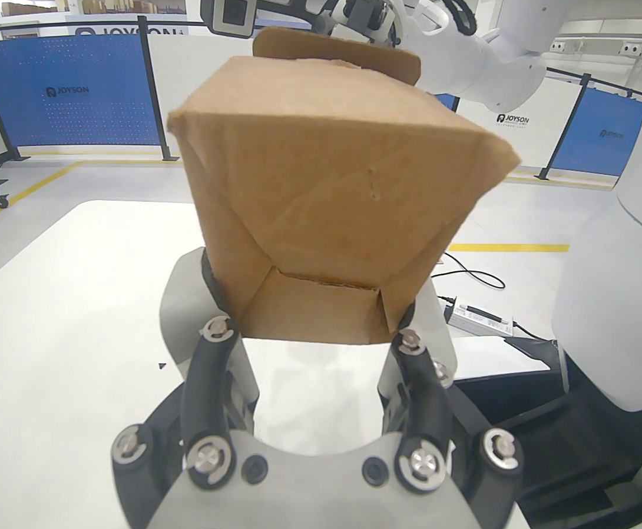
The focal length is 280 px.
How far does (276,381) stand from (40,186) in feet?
9.658

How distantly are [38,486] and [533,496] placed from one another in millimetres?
738

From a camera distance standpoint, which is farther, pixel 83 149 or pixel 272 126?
pixel 83 149

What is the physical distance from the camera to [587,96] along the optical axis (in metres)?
2.887

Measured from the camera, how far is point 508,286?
5.043 feet

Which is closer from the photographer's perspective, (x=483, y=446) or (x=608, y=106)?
(x=483, y=446)

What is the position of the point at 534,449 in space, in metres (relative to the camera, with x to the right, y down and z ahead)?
(0.430, 0.372, 0.532)

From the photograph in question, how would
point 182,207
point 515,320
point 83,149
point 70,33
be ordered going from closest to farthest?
point 182,207, point 515,320, point 70,33, point 83,149

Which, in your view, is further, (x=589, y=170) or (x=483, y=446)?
(x=589, y=170)

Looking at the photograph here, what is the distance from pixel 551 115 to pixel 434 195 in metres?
4.138

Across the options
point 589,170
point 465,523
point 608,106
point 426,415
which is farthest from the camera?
point 589,170

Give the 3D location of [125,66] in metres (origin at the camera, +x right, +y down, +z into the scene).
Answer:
(-1.696, -1.730, 2.334)

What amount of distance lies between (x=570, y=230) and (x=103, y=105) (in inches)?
163.91

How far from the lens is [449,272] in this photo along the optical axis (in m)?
1.622

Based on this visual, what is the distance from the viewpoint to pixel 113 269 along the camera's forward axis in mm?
406

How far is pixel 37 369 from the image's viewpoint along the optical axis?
261mm

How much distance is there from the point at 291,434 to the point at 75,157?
3.677m

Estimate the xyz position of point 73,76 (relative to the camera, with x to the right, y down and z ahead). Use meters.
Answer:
(-2.190, -1.669, 2.313)

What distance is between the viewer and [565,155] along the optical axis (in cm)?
324.3

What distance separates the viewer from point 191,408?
0.068m

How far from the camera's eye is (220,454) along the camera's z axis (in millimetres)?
59

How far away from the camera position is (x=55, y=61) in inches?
87.56

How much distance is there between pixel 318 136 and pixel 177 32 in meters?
3.178
